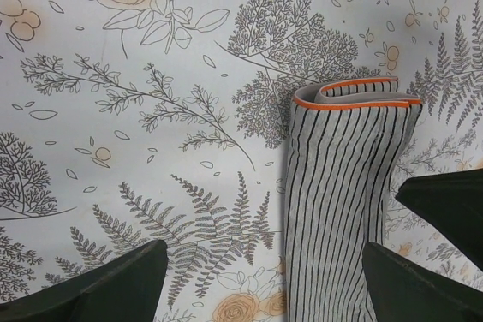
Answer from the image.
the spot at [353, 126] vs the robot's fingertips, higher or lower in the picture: higher
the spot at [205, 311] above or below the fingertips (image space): below
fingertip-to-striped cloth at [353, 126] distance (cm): 10.0
